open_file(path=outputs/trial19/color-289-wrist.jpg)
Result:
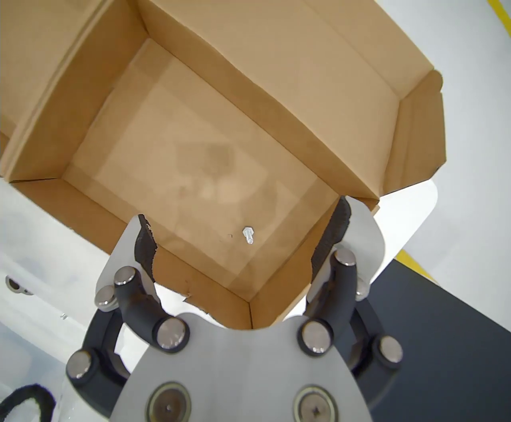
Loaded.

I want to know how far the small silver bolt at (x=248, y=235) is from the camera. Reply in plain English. 25.5 centimeters.
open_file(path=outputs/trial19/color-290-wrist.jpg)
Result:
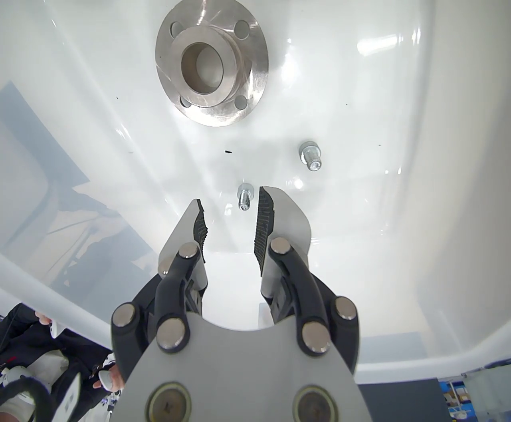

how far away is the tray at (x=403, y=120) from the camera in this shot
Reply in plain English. 10.3 centimeters, roughly.
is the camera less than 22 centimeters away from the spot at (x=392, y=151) Yes
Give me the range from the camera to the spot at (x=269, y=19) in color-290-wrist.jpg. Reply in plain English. It's about 8.3 centimeters away.
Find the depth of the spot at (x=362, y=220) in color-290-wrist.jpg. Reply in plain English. Approximately 15.4 centimeters.
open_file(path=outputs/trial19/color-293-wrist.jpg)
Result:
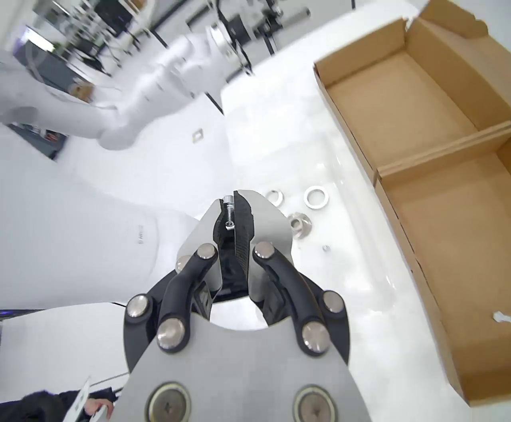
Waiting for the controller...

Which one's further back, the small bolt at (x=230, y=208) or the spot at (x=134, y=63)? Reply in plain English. I think the spot at (x=134, y=63).
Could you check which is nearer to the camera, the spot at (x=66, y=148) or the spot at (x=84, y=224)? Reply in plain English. Pretty sure it's the spot at (x=84, y=224).
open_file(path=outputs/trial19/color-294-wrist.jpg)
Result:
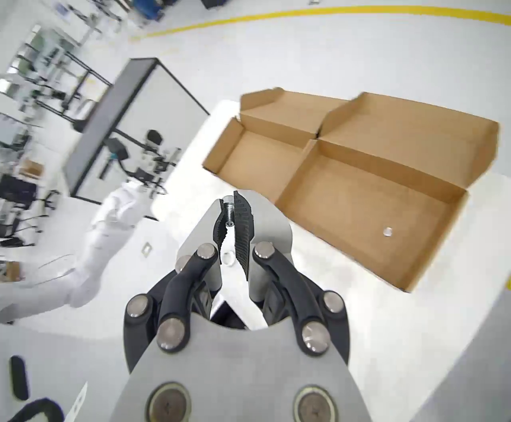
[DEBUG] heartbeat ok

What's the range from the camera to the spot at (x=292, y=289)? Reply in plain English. It's roughly 7.0 centimeters from the lens.
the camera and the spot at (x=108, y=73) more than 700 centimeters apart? No
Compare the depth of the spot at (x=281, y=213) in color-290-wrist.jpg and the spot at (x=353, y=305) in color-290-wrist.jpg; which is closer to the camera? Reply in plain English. The spot at (x=353, y=305) in color-290-wrist.jpg is nearer.
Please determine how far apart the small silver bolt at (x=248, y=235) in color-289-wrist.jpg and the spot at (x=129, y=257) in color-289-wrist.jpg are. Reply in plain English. My estimate is 17.6 centimeters.
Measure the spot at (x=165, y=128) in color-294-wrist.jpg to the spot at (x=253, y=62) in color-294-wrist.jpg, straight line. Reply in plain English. Around 151.1 centimeters.
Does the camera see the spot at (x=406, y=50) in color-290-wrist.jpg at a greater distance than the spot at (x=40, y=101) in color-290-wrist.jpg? No
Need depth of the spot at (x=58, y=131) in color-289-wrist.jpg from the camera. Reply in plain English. Maybe 19.2 centimeters.
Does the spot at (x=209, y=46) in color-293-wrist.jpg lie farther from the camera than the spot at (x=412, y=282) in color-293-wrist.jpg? Yes
